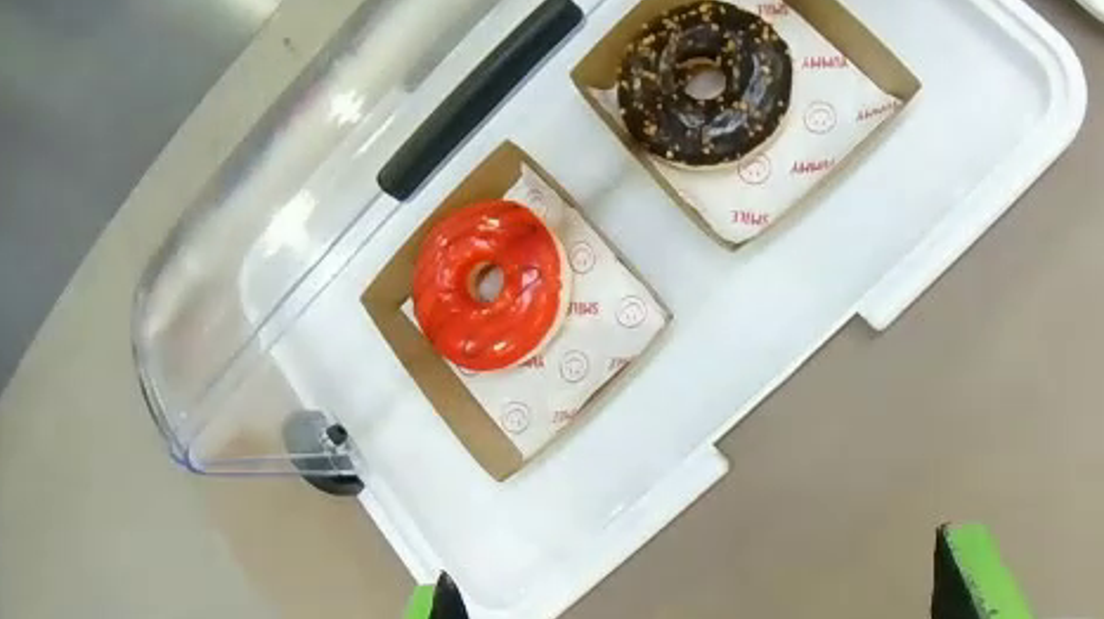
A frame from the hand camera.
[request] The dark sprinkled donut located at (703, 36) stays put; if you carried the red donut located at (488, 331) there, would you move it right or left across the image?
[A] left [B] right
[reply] B
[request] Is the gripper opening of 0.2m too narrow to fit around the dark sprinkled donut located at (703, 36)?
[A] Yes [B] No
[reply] B
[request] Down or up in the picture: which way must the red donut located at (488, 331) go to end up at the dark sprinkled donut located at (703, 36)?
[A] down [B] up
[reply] B
